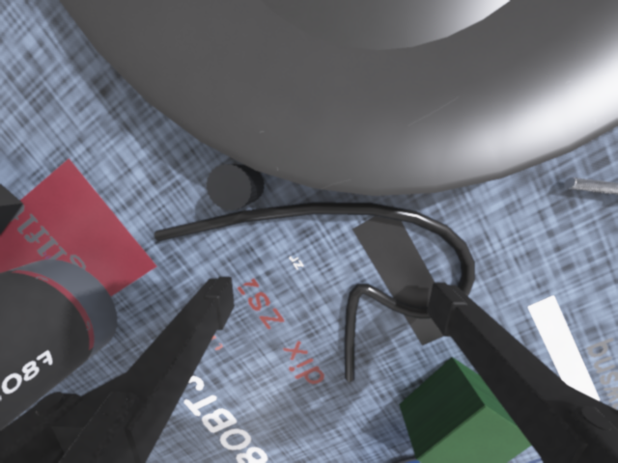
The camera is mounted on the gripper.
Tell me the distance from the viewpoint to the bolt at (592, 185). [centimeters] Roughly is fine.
10 centimeters

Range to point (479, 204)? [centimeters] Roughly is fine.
11 centimeters

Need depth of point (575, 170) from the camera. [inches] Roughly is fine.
4 inches

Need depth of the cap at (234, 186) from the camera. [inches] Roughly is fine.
4 inches

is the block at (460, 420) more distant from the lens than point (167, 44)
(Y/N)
Y

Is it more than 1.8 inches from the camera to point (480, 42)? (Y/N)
Y

